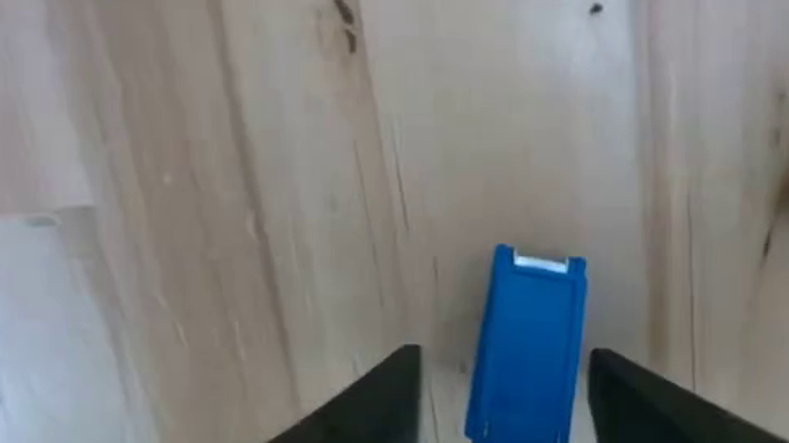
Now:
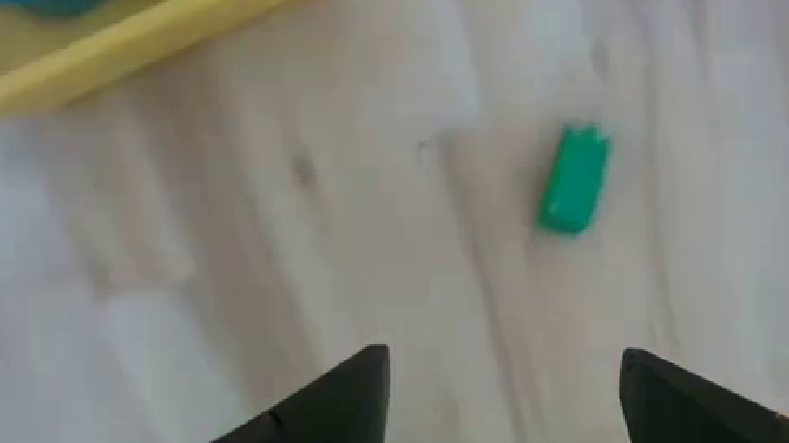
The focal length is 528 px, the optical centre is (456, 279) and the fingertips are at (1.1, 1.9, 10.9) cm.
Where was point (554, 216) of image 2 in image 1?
out of view
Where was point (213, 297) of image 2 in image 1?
[140, 250]
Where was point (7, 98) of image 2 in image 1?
out of view
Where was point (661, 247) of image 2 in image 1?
out of view
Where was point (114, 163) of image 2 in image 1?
out of view
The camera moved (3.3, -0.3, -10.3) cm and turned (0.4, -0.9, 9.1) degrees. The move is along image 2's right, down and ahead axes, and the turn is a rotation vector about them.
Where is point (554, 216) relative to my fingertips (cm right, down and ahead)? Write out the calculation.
Same point in image 1: out of view, so can't triangulate
Depth ≈ 17.8 cm
Right of the camera = (x - centre x) * depth / focal length = (554 - 456) * 17.8 / 528 = 3.3 cm
Down from the camera = (y - centre y) * depth / focal length = (216 - 279) * 17.8 / 528 = -2.1 cm
Offset = (right, down, depth) - fingertips = (3.3, -2.1, 17.8) - (1.1, 1.9, 10.9) = (2.2, -4.0, 6.9) cm
Between the fingers? no
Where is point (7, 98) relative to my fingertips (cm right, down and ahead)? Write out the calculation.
Same point in image 1: out of view, so can't triangulate
Depth ≈ 14.7 cm
Right of the camera = (x - centre x) * depth / focal length = (7 - 456) * 14.7 / 528 = -12.5 cm
Down from the camera = (y - centre y) * depth / focal length = (98 - 279) * 14.7 / 528 = -5.0 cm
Offset = (right, down, depth) - fingertips = (-12.5, -5.0, 14.7) - (1.1, 1.9, 10.9) = (-13.6, -6.9, 3.8) cm
Between the fingers? no
